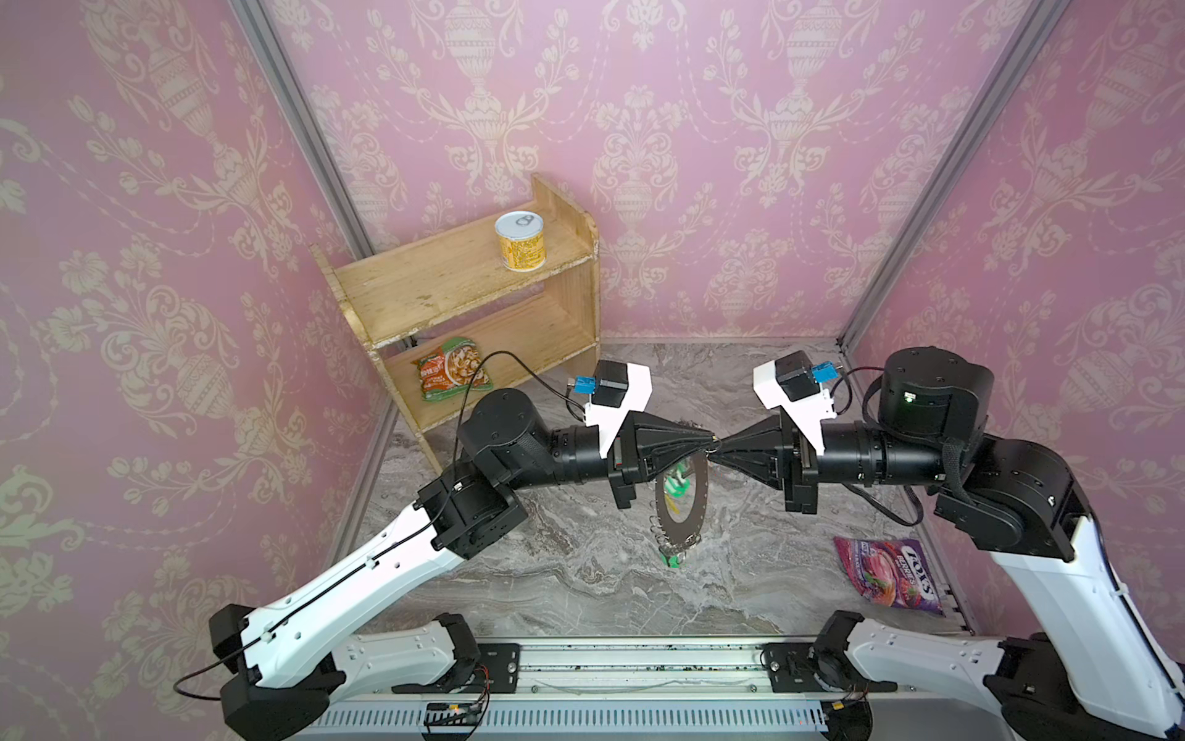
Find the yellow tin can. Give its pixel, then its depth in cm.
(521, 236), 70.1 cm
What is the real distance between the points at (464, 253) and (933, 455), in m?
0.701
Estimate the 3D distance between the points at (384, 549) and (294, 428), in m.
0.552
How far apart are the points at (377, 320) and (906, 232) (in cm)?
107.2
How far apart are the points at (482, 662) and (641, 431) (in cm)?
56.5
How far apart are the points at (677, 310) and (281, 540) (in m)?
0.972
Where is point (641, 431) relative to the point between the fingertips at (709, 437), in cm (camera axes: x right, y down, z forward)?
-6.9, -0.8, -2.0
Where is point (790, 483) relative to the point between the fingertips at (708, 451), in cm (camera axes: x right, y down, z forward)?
7.0, 2.5, -3.7
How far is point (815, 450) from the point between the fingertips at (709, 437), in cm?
9.6
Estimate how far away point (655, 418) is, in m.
0.448
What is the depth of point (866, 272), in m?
1.104
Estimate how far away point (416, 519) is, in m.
0.431
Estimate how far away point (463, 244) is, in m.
0.792
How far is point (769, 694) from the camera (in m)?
0.727
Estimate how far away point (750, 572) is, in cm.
84.9
